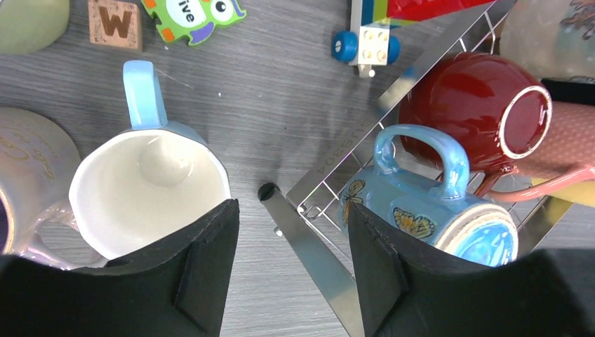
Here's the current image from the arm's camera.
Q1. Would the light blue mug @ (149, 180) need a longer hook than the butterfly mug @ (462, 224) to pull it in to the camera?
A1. Yes

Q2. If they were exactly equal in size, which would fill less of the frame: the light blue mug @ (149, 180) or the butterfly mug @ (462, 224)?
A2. The light blue mug

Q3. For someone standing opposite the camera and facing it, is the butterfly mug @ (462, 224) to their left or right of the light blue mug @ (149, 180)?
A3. Left

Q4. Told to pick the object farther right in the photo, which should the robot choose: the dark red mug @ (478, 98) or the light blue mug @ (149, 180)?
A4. The dark red mug

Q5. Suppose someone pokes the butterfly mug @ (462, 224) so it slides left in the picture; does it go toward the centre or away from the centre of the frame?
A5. Toward the centre

